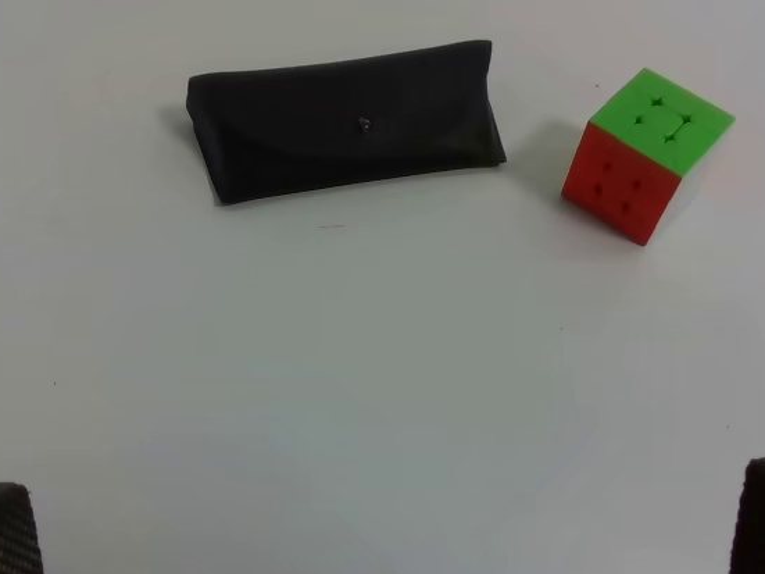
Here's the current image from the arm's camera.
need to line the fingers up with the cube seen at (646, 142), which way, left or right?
right

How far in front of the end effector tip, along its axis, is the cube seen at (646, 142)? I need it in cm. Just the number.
30.9

